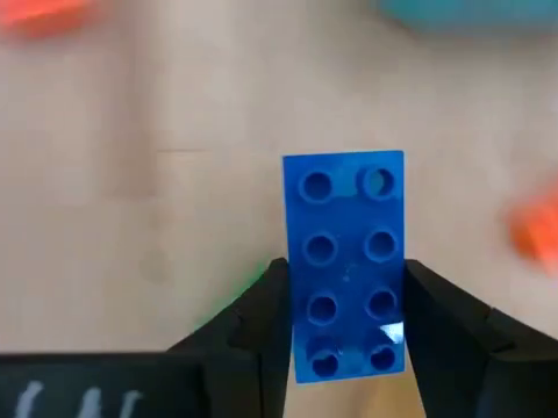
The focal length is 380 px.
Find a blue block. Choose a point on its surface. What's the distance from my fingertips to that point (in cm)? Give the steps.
Where the fingertips would meet: at (344, 275), depth ~ 10.9 cm
Blue block: at (343, 186), depth ~ 9.4 cm
Ahead = object depth - fingertip depth = 9.4 - 10.9 = -1.5 cm
Right of the fingertips ~ -0.2 cm
Down from the fingertips ~ -2.5 cm
Total distance = sqrt(ahead**2 + right**2 + down**2) = sqrt((-1.5)**2 + (-0.2)**2 + (-2.5)**2) = 2.9 cm
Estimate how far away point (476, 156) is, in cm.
22.2
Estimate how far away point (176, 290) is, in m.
0.187
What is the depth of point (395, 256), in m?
0.097
